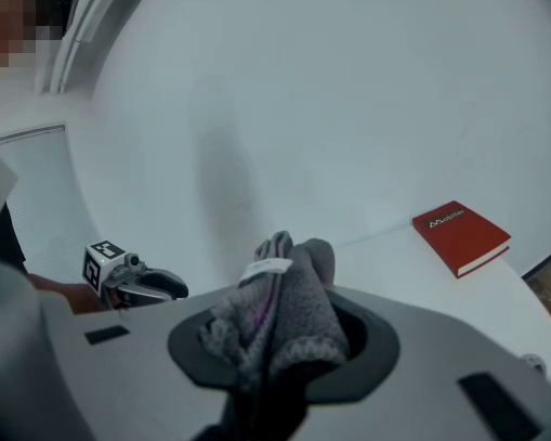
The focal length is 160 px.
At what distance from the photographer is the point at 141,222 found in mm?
949

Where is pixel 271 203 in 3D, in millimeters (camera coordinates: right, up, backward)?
(-17, 65, -610)

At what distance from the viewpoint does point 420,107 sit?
0.31 meters

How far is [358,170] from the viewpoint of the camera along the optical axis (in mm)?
458

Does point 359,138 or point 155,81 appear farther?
point 155,81

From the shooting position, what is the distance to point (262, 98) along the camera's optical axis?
1.490 feet

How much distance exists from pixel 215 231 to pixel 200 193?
0.626 feet

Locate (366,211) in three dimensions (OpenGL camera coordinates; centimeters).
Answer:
(30.6, 2.5, -50.3)

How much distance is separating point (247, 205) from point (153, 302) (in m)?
0.48

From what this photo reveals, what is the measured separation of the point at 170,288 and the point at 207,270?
2.324 ft

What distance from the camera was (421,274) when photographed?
30.0 cm

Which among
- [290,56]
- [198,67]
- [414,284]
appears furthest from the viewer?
[198,67]

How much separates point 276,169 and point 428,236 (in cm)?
51.6

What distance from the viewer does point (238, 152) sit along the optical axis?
562 mm

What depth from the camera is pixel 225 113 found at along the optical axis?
0.51 m

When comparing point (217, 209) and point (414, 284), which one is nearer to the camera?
point (414, 284)

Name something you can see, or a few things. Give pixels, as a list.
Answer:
- cloth [283,302]

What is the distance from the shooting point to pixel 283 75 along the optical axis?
40.2 cm
